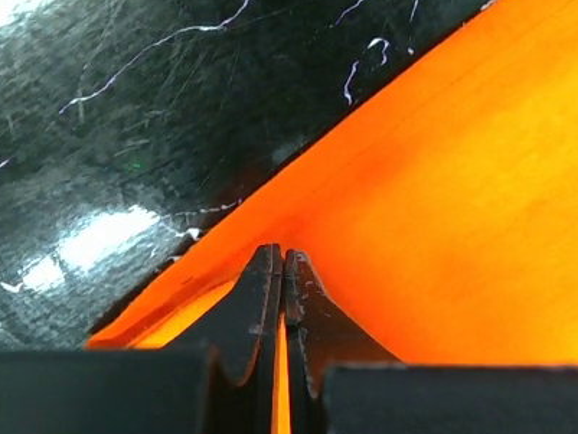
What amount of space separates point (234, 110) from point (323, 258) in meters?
0.06

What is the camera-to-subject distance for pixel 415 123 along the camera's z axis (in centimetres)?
18.7

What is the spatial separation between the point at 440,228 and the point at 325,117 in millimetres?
61

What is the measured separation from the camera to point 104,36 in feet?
0.53

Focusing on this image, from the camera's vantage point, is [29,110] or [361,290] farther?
[361,290]

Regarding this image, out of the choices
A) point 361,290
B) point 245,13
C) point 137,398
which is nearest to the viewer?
point 137,398

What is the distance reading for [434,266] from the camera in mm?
210

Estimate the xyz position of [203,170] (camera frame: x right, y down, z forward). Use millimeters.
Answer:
(-28, -15, 183)

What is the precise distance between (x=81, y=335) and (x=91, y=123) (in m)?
0.08

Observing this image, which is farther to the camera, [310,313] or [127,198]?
[127,198]

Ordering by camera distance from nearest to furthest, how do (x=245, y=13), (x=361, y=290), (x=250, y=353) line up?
1. (x=250, y=353)
2. (x=245, y=13)
3. (x=361, y=290)

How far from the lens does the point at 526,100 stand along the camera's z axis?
190 millimetres

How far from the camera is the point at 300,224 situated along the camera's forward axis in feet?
0.64

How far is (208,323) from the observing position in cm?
9.5

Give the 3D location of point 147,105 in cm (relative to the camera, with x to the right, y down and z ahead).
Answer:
(-4.4, -3.4, 17.2)

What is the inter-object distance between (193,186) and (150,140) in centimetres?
2.0

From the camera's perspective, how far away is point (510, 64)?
0.18m

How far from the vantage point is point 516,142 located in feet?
0.64

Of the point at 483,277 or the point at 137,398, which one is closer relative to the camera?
the point at 137,398

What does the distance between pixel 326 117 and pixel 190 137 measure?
0.04 m

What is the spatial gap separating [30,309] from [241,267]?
0.238 ft

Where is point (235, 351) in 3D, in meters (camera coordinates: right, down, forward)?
(-0.008, 0.020, 0.084)

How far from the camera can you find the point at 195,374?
0.04 meters
